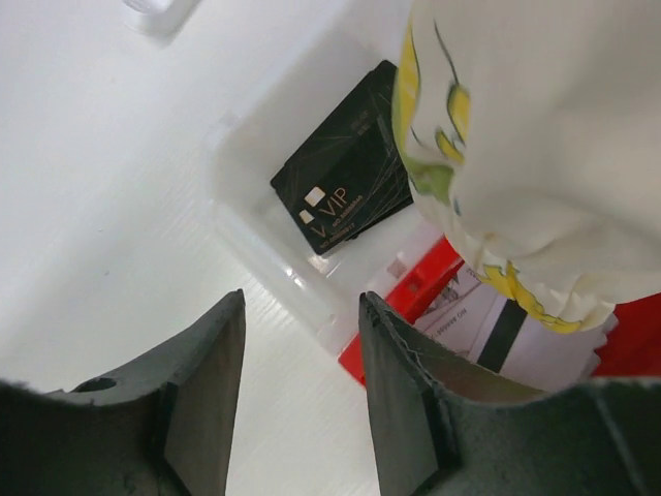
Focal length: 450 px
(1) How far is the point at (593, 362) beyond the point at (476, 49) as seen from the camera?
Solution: 0.161 meters
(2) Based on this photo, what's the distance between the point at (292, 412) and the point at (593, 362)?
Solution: 0.170 meters
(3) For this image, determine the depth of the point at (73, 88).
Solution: 0.336 meters
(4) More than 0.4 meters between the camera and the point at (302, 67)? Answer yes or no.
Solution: No
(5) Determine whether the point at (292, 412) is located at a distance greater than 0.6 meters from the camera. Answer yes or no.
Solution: No
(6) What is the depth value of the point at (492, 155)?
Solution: 0.088 meters
